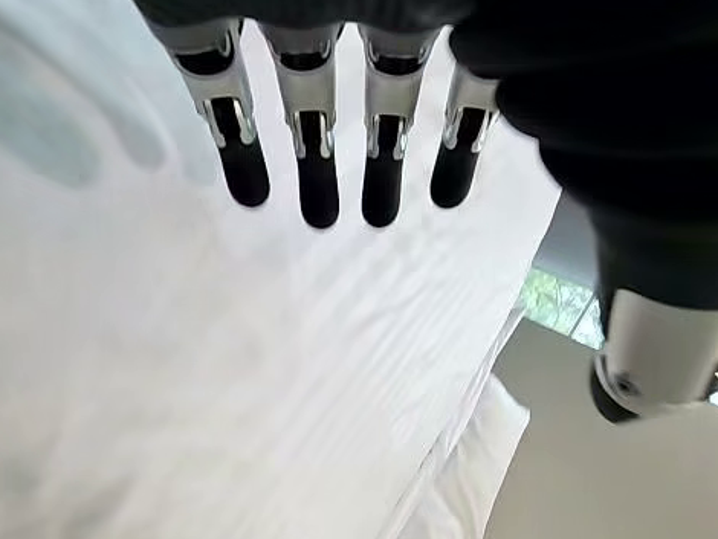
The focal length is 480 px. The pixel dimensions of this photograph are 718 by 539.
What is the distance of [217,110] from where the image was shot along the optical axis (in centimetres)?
12.4

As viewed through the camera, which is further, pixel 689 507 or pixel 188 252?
pixel 689 507

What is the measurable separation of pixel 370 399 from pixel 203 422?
0.902 feet

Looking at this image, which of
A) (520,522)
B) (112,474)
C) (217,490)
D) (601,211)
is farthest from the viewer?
(520,522)

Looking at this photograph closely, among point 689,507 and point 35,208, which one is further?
point 689,507

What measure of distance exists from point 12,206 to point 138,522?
0.201m

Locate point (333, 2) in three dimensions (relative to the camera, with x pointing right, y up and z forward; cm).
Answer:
(-0.4, 3.9, 7.0)

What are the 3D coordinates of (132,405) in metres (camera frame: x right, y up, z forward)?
(-0.115, -0.069, 0.250)

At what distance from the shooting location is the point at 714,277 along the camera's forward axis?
0.082m

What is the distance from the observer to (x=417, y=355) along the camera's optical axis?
64.0cm

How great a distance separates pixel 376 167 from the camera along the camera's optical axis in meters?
0.165

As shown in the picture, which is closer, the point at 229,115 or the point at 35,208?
the point at 229,115

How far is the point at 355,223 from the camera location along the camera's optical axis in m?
0.376

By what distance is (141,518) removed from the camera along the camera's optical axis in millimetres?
286

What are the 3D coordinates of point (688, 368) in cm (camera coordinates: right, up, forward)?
(7.5, -2.3, 10.5)

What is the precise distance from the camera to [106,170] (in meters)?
0.198

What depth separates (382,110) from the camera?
136mm

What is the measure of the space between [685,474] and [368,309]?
176.0cm

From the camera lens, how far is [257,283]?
0.298 m

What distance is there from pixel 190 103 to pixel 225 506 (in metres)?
0.291

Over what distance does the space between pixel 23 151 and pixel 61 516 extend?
17.6cm

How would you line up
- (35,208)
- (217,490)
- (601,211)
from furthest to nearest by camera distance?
1. (217,490)
2. (35,208)
3. (601,211)

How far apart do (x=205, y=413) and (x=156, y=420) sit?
3.8 centimetres
